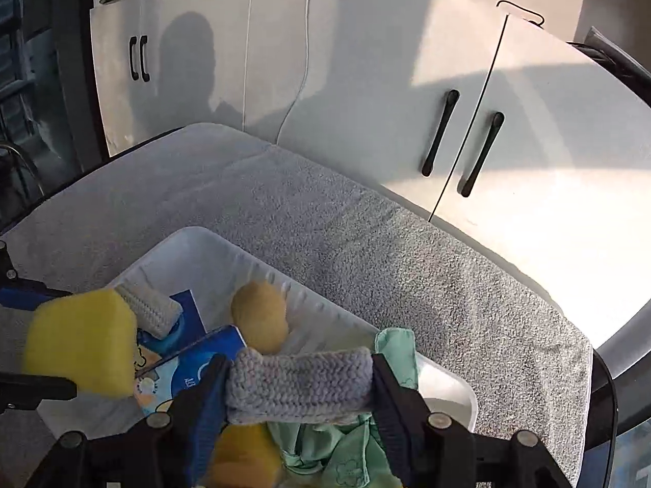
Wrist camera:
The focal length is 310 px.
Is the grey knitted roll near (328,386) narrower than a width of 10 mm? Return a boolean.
false
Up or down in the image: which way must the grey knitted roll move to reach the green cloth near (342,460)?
down
